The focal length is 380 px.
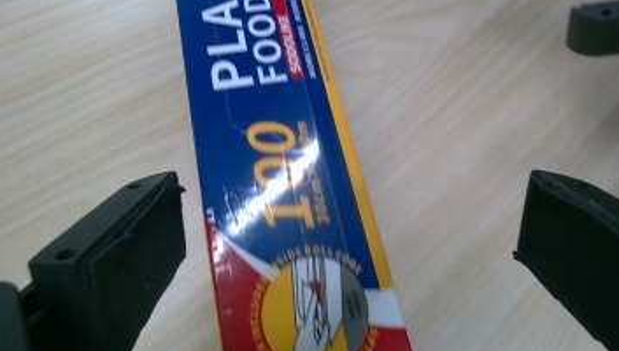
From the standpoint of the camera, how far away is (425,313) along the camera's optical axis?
0.170 meters

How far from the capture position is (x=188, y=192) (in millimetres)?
169

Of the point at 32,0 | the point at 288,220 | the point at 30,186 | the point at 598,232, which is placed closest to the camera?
the point at 598,232

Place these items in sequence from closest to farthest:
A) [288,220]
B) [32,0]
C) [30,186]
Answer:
1. [288,220]
2. [30,186]
3. [32,0]

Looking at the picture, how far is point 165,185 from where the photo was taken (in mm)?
88

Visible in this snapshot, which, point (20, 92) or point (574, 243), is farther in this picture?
point (20, 92)

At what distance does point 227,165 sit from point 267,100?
0.089 feet

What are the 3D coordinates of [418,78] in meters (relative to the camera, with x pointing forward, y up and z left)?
(0.212, 0.055, -0.061)

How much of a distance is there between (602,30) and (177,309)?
0.652 ft

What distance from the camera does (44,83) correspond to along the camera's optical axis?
17.3 cm

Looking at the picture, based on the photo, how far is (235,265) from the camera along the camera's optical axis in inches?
4.39

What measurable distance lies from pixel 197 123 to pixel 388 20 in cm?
14.9

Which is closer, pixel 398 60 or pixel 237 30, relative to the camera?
pixel 237 30

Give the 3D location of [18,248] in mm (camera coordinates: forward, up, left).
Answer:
(150, -28, 114)

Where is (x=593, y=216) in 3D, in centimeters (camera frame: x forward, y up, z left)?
(7.2, -0.8, -5.5)

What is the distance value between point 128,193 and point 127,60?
0.421 ft

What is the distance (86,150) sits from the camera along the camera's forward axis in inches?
6.57

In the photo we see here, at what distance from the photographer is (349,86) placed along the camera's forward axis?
0.661 ft

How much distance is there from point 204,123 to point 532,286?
6.69 inches

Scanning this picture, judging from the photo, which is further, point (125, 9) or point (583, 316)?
point (125, 9)

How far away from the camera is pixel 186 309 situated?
0.154 meters

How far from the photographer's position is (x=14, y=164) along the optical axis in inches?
6.29

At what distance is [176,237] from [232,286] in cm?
2.6
